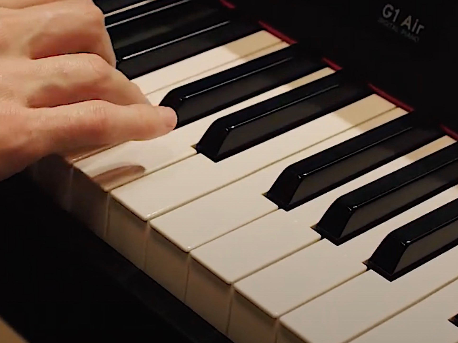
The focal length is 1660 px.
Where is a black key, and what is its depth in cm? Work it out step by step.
Location: (349, 160)
Opposite edges: (268, 197), (436, 127)
Size in the image = sqrt((436 - 268)**2 + (197 - 127)**2) = 182 px
Real size ~ 8.0 cm
Distance from the camera = focal length * real size / size in the image = 1660 * 8.0 / 182 = 73.0 cm
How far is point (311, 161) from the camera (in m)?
0.720
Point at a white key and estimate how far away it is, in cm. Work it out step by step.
Location: (211, 177)
Opposite edges: (108, 226), (371, 102)
Size in the image = sqrt((371 - 108)**2 + (226 - 102)**2) = 291 px
Real size ~ 12.5 cm
Distance from the camera = focal length * real size / size in the image = 1660 * 12.5 / 291 = 71.3 cm
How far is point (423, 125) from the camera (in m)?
0.758
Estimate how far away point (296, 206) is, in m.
0.702
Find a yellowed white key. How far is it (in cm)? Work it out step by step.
Location: (269, 243)
Opposite edges: (185, 299), (446, 136)
Size in the image = sqrt((446 - 185)**2 + (299 - 136)**2) = 308 px
Real size ~ 12.6 cm
Distance from the camera = focal length * real size / size in the image = 1660 * 12.6 / 308 = 67.9 cm
